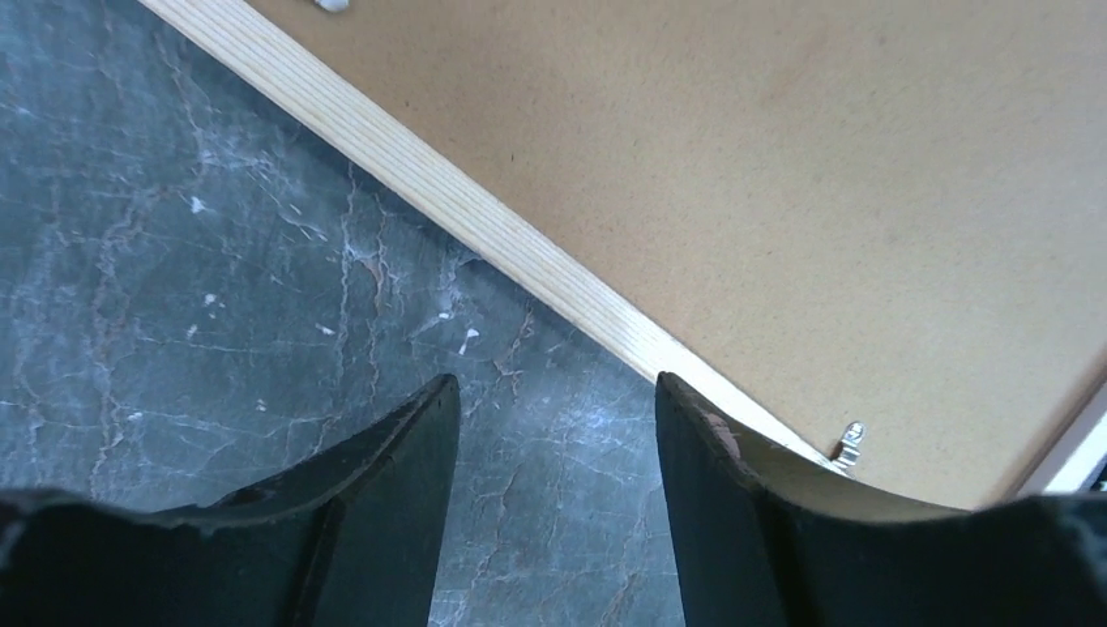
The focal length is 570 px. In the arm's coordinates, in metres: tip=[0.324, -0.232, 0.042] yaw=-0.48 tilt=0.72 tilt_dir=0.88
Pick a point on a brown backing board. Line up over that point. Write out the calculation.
Brown backing board: at (812, 169)
Spot straight below the gripper: (535, 352)
Gap right in the picture ≈ 0.089 m
Gap up in the picture ≈ 0.058 m
Picture right, in the arm's axes = (cos(yaw), sin(yaw)) = (cos(-0.48), sin(-0.48)) = (0.887, -0.462)
Picture up, in the arm's axes = (-sin(yaw), cos(yaw)) = (0.462, 0.887)
Move = gap right × picture right + gap up × picture up = 0.089 × (0.887, -0.462) + 0.058 × (0.462, 0.887) = (0.106, 0.010) m
New position = tip + move = (0.324, -0.232) + (0.106, 0.010) = (0.430, -0.222) m
Length of the move = √(0.106² + 0.010²) = 0.106 m
Lined up before the move (within 0.02 m)? 0.106 ≥ 0.02, so no
